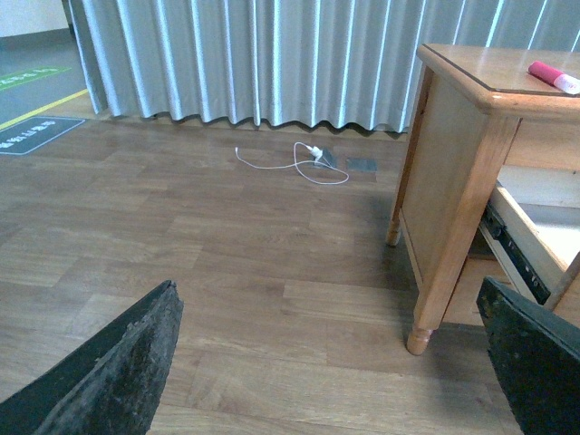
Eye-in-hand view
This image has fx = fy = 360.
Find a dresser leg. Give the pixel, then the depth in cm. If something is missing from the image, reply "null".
column 420, row 341, 70 centimeters
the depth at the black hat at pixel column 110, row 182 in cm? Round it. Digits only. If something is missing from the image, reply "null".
null
